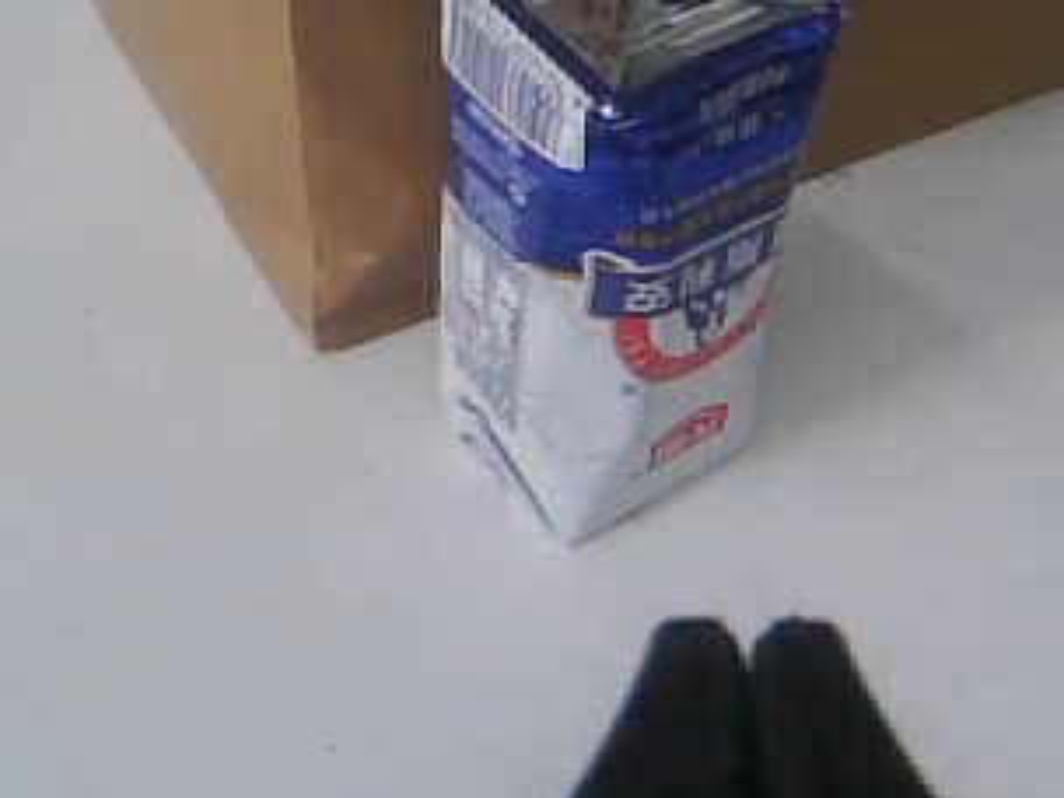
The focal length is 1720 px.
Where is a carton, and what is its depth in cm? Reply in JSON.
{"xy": [624, 190], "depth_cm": 24.3}
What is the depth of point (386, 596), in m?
0.291
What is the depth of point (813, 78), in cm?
25.4
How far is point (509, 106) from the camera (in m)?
0.244
